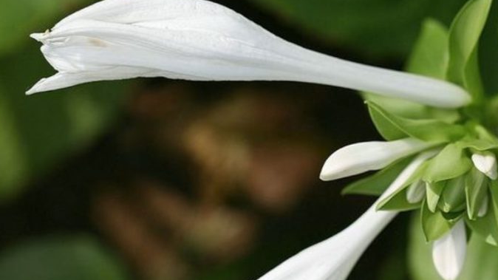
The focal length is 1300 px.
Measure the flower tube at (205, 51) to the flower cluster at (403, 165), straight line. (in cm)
7.2 centimeters
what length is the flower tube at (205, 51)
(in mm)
102 millimeters
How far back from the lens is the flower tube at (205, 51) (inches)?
11.9 inches
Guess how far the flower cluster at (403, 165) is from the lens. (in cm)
34.9 centimeters
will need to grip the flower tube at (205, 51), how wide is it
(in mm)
18 millimeters
